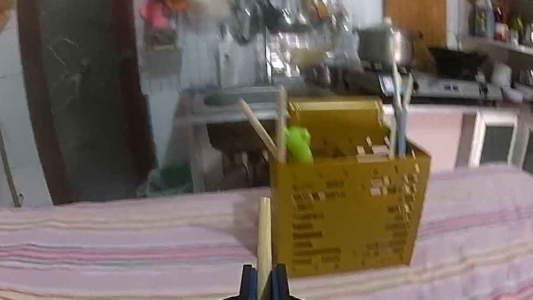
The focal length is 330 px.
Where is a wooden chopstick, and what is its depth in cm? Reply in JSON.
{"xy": [263, 238], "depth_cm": 13.4}
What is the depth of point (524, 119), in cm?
116.4
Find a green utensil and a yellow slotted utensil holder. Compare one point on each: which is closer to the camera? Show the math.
Green utensil: pixel (300, 142), depth ≈ 26.0 cm
Yellow slotted utensil holder: pixel (348, 212), depth ≈ 30.3 cm
Compare the depths: 26.0 < 30.3
Closer: green utensil
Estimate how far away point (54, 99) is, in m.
1.367
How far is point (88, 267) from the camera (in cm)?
33.9
